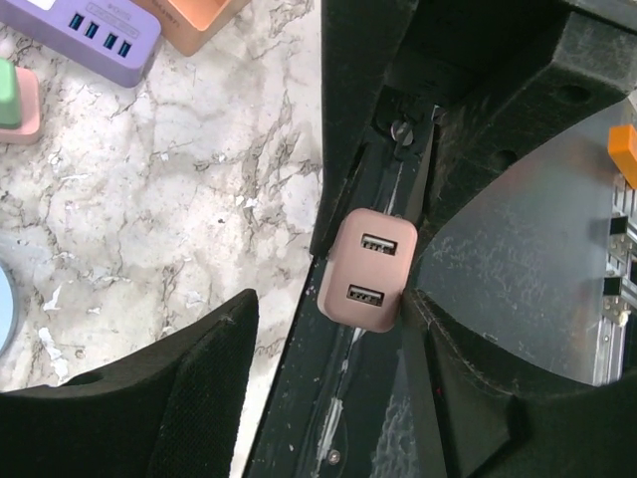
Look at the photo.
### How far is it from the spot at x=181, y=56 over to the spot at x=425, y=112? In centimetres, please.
Around 26.6 centimetres

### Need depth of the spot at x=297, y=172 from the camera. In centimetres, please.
Around 40.9 centimetres

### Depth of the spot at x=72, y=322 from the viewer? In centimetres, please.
Around 30.7 centimetres

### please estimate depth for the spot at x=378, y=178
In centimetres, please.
Around 45.6 centimetres

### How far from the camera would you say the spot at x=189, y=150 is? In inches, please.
Around 14.2 inches

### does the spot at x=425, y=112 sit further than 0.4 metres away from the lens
Yes

